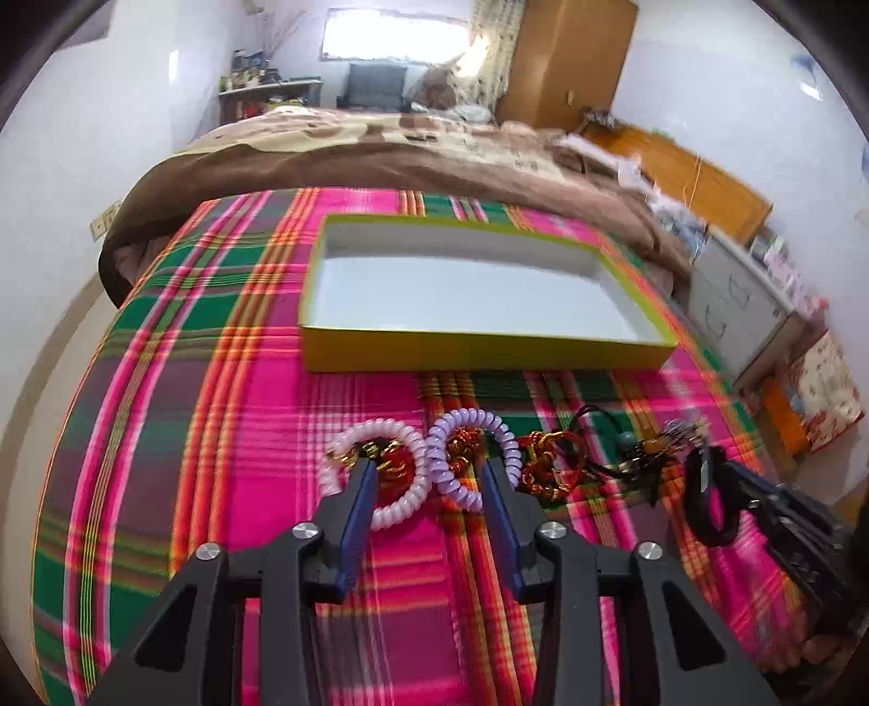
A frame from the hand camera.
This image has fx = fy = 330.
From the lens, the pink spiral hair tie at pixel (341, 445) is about 14.8 centimeters away.
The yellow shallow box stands 3.3 centimeters high.
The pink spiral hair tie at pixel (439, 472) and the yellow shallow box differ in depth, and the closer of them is the pink spiral hair tie.
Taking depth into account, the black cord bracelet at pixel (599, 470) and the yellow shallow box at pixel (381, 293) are 18.6 centimeters apart.
